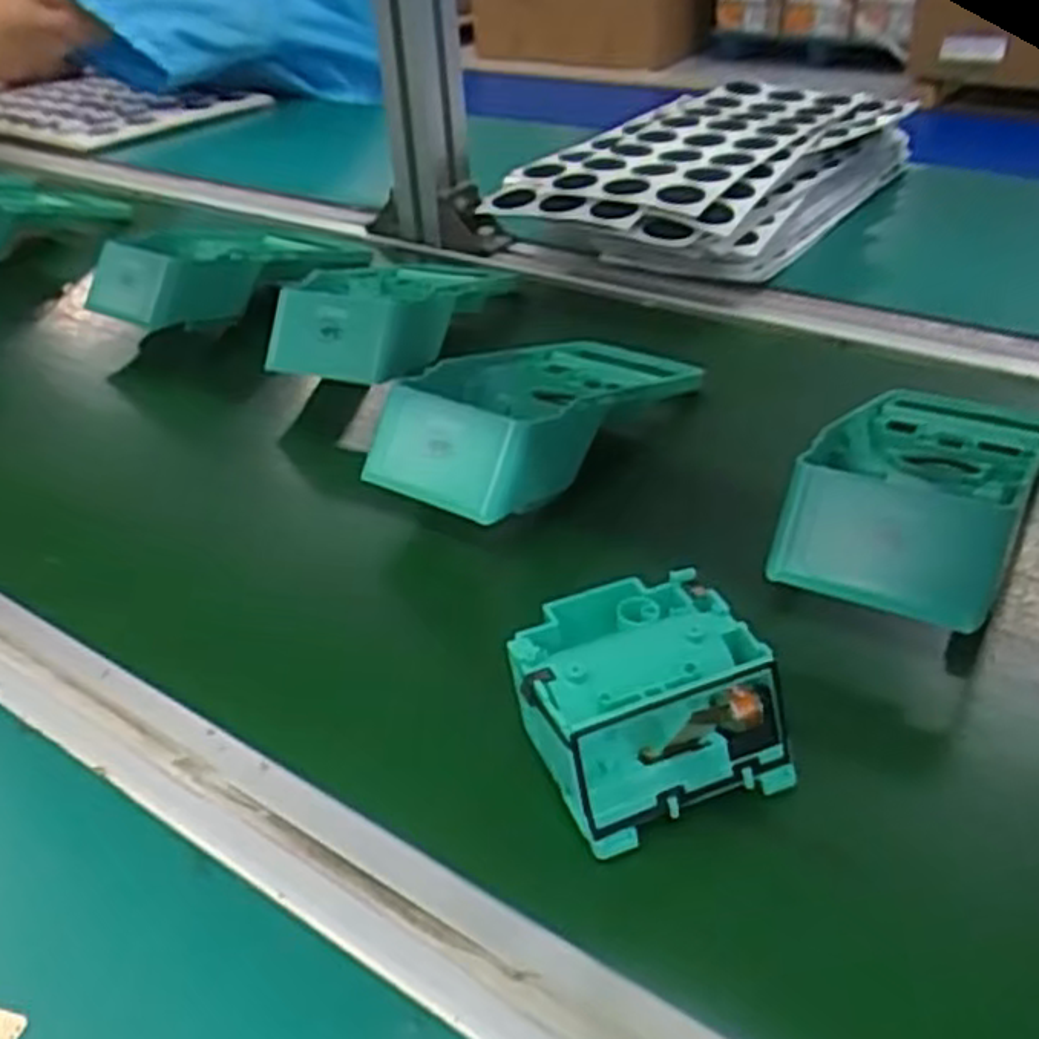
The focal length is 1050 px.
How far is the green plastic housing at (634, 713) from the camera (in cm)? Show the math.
Endpoints: (589, 588), (679, 817)
Physical span: about 8.2 cm
Span in pixels = sqrt((679 - 589)^2 + (817 - 588)^2) = 246 px
Depth = focal length * physical span / span in pixels = 1050 * 8.2 / 246 = 35.0 cm
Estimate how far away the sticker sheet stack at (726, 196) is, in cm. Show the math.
Endpoints: (480, 212), (917, 104)
Physical span: about 32.9 cm
Span in pixels = sqrt((917 - 480)^2 + (212 - 104)^2) = 450 px
Depth = focal length * physical span / span in pixels = 1050 * 32.9 / 450 = 76.8 cm
